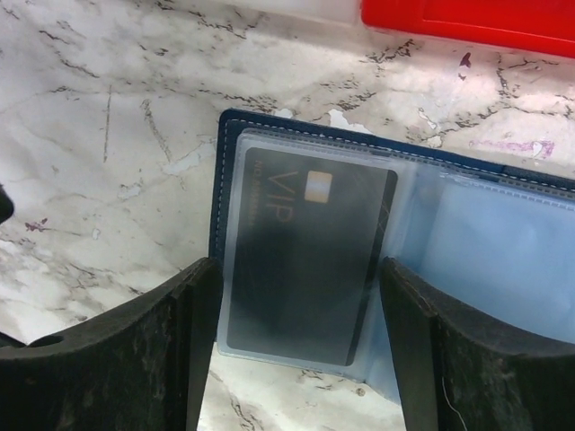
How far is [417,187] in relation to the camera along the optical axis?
132 millimetres

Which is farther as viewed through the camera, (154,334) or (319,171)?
(319,171)

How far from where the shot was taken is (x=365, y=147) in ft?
0.450

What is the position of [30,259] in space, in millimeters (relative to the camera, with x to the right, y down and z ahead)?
(-129, 22, 202)

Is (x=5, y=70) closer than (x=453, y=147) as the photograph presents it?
No

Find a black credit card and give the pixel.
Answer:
(308, 237)

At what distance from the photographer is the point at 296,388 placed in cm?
18.1

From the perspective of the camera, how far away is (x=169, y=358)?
98mm

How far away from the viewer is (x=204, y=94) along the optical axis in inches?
5.95

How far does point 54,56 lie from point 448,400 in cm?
18.5

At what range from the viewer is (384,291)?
5.47 inches

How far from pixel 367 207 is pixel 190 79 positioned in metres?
0.083

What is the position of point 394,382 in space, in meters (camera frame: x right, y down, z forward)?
(0.042, 0.066, 0.150)

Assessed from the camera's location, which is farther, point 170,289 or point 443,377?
point 170,289

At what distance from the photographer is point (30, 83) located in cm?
17.2

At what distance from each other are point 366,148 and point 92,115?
11.5cm

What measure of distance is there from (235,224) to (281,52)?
6.4 cm

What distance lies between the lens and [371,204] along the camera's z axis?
13.7cm
